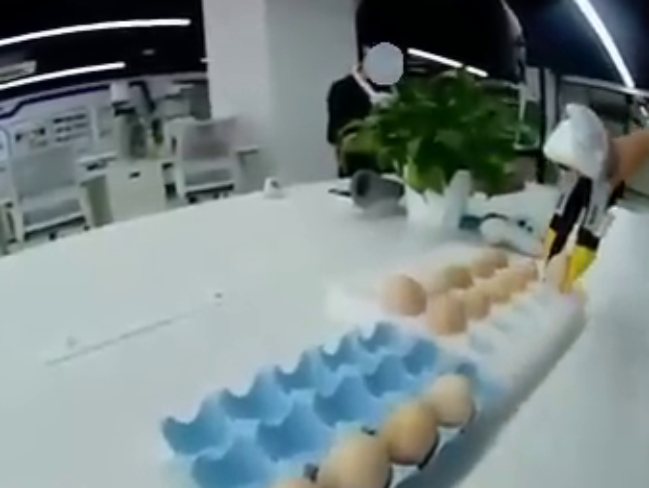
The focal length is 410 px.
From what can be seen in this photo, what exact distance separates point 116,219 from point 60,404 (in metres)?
2.49

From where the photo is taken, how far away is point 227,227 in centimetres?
83.0

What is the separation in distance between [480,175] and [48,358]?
0.77 meters

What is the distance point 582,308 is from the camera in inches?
19.81

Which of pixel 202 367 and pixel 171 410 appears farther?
pixel 202 367

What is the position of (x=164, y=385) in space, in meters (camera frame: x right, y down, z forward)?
(-0.147, 0.129, 0.339)

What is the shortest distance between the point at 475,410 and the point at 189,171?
2.77 metres

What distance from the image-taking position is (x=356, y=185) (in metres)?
0.99

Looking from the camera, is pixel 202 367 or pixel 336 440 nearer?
pixel 336 440

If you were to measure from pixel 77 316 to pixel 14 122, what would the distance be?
5715 millimetres

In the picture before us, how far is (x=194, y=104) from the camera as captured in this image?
536.9cm

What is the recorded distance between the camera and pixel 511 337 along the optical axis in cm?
37.6

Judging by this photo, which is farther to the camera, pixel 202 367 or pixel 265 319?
pixel 265 319

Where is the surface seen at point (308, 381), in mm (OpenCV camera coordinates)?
(-12, 111, 317)

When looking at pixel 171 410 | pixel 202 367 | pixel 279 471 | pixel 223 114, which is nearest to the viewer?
pixel 279 471

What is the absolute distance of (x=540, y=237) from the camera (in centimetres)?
71.0

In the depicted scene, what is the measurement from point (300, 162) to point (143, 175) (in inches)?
49.07

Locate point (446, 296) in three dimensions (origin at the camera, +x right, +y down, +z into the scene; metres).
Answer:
(0.127, 0.050, 0.406)

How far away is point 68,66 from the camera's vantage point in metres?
4.51

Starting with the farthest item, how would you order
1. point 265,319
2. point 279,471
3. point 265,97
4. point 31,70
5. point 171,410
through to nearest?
1. point 31,70
2. point 265,97
3. point 265,319
4. point 171,410
5. point 279,471

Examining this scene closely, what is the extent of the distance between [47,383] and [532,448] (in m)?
0.46

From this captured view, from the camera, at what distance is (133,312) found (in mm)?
477

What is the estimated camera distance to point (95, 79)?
15.521ft
